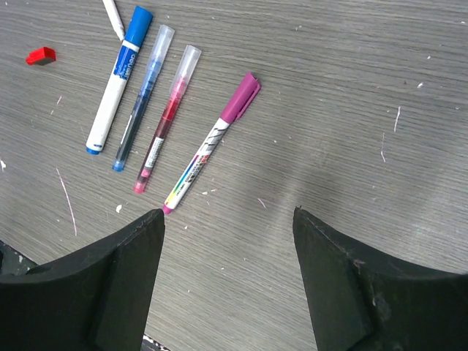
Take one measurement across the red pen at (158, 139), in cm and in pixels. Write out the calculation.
Real size ≈ 13.9 cm
Edges: (139, 192), (194, 47)
Size in pixels = sqrt((194 - 139)^2 + (192 - 47)^2) = 155 px
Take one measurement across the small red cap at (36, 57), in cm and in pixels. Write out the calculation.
Real size ≈ 3.3 cm
Edges: (26, 62), (54, 51)
Size in pixels = sqrt((54 - 26)^2 + (62 - 51)^2) = 30 px
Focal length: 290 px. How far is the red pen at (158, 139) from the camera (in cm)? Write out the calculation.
Distance = focal length * real size / size in pixels = 290 * 13.9 / 155 = 26.0 cm
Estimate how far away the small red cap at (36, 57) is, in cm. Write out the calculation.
Distance = focal length * real size / size in pixels = 290 * 3.3 / 30 = 31.9 cm
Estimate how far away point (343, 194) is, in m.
0.211
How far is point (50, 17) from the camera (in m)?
0.305
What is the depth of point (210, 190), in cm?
25.1
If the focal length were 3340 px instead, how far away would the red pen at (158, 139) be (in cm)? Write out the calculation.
Distance = focal length * real size / size in pixels = 3340 * 13.9 / 155 = 299.5 cm
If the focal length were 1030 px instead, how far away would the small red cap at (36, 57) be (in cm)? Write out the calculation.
Distance = focal length * real size / size in pixels = 1030 * 3.3 / 30 = 113.3 cm
